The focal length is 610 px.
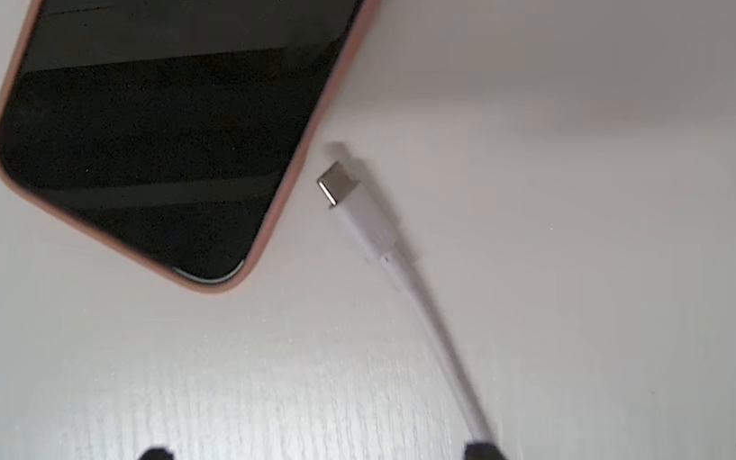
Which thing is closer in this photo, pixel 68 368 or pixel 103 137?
pixel 103 137

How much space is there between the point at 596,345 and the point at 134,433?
4.97 inches

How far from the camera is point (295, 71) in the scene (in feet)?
0.461

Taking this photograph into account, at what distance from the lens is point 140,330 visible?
0.551 ft

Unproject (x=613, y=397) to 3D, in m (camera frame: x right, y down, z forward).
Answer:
(0.061, 0.038, 0.165)

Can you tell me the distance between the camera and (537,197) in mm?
154

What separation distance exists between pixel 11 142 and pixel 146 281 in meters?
0.048

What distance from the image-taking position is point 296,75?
14.1 cm

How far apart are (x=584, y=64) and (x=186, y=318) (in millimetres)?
119

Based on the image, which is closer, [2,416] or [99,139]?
[99,139]

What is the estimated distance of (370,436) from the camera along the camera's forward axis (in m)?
0.171

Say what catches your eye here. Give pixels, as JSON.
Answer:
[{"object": "charging cable", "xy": [432, 330]}]

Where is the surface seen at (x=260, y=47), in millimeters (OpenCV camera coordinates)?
(-26, -41, 139)

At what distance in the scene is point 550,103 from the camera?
0.148 meters

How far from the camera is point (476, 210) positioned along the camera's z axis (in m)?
0.155

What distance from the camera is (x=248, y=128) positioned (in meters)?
0.144

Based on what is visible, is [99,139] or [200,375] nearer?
[99,139]

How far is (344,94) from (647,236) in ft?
0.265
